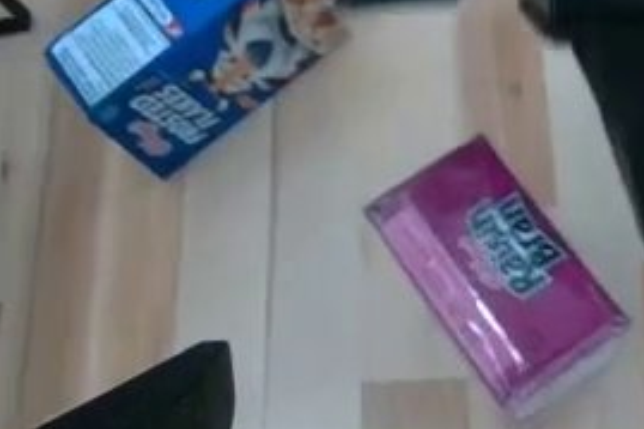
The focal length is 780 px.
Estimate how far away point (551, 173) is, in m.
0.351
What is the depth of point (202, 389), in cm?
9.4
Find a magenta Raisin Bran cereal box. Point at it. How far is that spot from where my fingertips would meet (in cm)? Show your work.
Where the fingertips would meet: pixel (459, 375), depth ≈ 11.0 cm
Magenta Raisin Bran cereal box: pixel (532, 317), depth ≈ 21.0 cm
Ahead = object depth - fingertip depth = 21.0 - 11.0 = 10.0 cm
Right of the fingertips ≈ 2.9 cm
Down from the fingertips ≈ 0.2 cm
Distance = √(ahead² + right² + down²) = √(10.0² + 2.9² + 0.2²) = 10.4 cm
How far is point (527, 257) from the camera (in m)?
0.215
